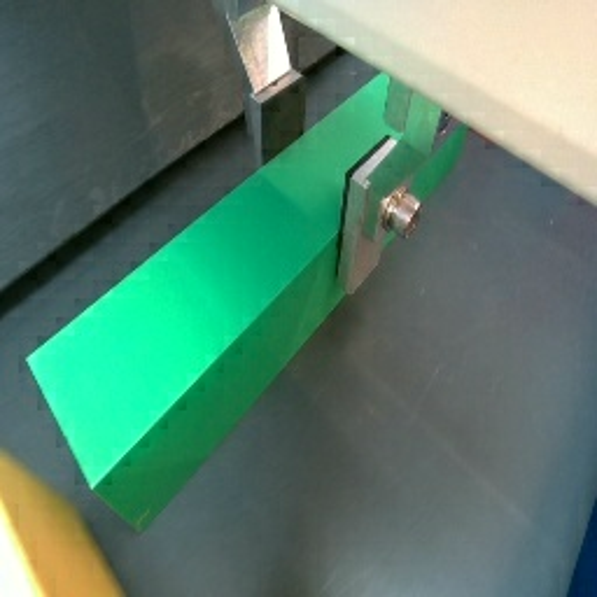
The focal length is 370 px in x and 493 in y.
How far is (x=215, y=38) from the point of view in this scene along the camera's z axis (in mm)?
194

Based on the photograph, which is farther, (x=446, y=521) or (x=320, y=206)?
(x=320, y=206)

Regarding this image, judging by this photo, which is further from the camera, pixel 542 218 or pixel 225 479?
pixel 542 218

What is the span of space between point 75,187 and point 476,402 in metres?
0.176

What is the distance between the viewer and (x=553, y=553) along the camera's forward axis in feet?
0.361

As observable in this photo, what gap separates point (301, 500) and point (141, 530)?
0.050 m

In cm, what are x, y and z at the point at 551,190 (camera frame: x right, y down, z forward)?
(13.6, -4.4, 19.0)

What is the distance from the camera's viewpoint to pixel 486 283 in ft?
0.525

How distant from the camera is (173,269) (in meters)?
0.126

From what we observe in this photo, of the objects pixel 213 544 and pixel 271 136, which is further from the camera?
pixel 271 136

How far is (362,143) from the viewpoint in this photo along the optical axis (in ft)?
0.533

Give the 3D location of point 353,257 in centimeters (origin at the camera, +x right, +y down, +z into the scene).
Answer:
(2.3, -1.2, 13.5)

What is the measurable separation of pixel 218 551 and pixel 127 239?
11.3 centimetres

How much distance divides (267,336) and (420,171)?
3.95 inches

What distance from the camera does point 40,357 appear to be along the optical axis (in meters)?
0.108

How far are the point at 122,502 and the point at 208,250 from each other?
66 millimetres

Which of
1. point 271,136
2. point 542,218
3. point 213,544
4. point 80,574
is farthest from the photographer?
point 542,218

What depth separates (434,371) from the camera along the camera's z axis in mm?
139

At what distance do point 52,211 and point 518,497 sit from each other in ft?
0.636

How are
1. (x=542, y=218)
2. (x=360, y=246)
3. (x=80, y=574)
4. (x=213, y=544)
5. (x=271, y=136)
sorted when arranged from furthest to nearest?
(x=542, y=218) → (x=271, y=136) → (x=360, y=246) → (x=213, y=544) → (x=80, y=574)

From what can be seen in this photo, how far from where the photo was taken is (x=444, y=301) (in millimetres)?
155

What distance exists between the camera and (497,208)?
0.182m

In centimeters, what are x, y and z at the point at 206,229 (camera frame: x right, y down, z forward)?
(-3.1, -2.0, 13.3)
